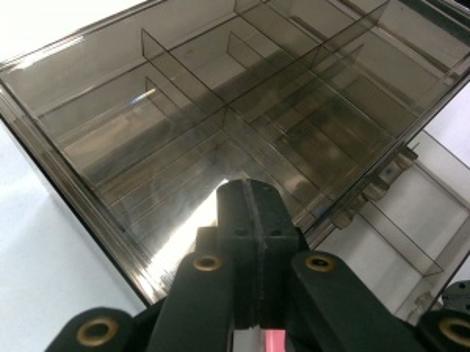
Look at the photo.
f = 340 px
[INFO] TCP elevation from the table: 10.6 centimetres
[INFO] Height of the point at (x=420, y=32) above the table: 8.5 centimetres
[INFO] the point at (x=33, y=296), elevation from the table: 0.0 centimetres
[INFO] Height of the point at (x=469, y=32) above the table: 10.0 centimetres
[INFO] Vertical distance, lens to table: 20.9 centimetres
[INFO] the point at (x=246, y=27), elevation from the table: 5.9 centimetres
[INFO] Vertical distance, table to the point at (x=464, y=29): 9.9 centimetres
